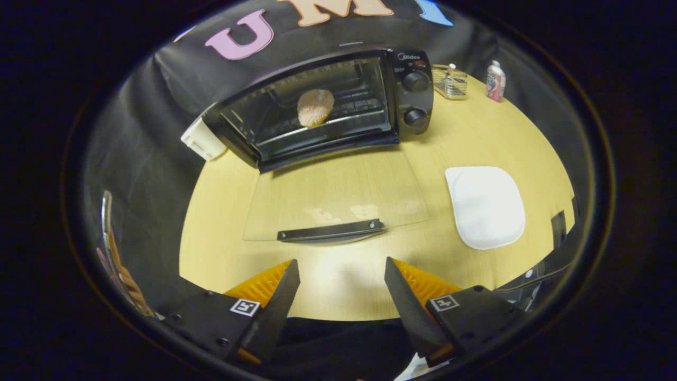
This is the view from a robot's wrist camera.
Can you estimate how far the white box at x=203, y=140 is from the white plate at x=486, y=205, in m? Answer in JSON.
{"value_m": 0.688}

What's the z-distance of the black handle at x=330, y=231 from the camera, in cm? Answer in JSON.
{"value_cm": 20.6}

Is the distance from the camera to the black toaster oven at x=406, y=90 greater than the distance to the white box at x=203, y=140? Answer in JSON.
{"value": false}

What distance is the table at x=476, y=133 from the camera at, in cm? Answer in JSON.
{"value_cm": 27.1}

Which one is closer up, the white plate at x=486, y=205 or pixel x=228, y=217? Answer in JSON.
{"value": "white plate at x=486, y=205"}

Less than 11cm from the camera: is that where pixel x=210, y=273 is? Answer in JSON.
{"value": false}

